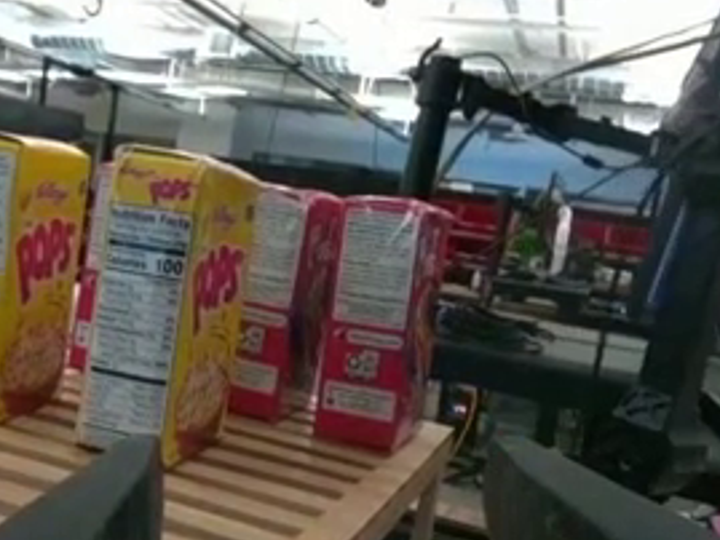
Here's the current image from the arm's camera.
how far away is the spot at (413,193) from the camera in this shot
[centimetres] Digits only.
132
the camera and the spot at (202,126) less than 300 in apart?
Yes
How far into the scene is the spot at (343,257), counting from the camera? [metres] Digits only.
0.43
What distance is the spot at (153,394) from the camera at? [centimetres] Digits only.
33
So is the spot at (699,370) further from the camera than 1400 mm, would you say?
No
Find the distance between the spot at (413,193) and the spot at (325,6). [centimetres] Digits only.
376
